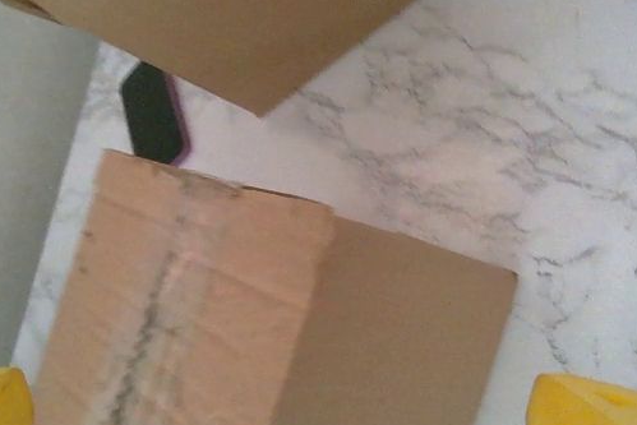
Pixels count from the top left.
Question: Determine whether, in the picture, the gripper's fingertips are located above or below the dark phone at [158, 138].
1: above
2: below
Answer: 2

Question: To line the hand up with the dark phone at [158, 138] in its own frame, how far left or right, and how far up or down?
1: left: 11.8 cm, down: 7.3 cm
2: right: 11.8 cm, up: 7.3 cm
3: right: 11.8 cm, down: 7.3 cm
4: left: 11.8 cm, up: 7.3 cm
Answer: 1

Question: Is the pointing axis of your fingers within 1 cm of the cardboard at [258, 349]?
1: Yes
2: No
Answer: 2

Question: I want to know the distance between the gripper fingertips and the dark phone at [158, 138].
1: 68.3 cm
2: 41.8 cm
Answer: 2

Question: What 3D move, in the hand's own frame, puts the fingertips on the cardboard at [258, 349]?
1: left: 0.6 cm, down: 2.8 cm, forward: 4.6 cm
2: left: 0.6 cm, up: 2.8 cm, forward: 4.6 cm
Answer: 1

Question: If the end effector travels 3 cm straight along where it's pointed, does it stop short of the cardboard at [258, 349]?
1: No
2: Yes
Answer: 2

